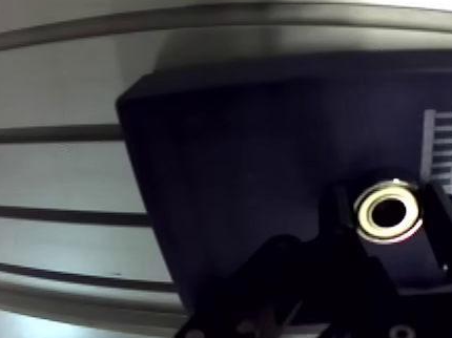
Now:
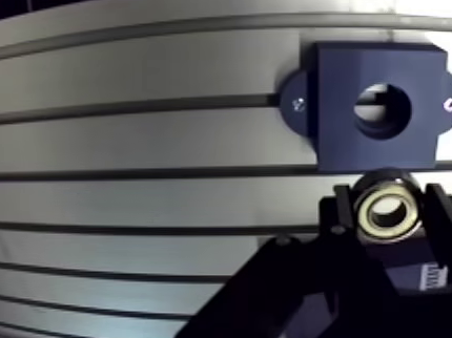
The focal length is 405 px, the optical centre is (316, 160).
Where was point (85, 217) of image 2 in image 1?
out of view
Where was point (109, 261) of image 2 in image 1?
out of view
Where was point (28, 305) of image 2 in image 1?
out of view
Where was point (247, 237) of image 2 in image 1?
[99, 40]
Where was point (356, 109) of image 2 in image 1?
out of view
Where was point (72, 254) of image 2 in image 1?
out of view
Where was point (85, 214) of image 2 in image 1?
out of view
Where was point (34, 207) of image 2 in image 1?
out of view
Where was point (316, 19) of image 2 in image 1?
out of view
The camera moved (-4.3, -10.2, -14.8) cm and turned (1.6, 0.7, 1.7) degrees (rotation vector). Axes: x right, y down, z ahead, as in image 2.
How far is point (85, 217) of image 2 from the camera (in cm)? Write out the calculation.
Same point in image 1: out of view, so can't triangulate
Depth by eye ≈ 28.0 cm
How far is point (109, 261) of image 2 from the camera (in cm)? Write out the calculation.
Same point in image 1: out of view, so can't triangulate
Depth by eye ≈ 30.1 cm
